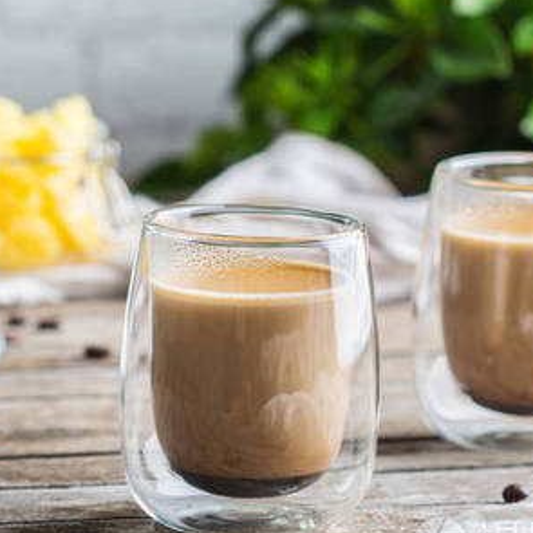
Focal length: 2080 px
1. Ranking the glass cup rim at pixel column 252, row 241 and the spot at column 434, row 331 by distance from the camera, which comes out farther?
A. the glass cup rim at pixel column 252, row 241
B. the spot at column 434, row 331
B. the spot at column 434, row 331
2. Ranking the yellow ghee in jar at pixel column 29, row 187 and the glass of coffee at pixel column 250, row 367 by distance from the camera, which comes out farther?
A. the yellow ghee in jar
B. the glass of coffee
A. the yellow ghee in jar
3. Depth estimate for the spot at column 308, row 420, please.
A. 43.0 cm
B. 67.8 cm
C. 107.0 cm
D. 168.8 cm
B. 67.8 cm
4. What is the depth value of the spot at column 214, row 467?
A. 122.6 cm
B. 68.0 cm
B. 68.0 cm
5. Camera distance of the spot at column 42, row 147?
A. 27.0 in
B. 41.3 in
B. 41.3 in
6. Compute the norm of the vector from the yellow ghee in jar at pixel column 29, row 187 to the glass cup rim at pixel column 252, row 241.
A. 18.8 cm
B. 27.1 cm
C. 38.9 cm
C. 38.9 cm
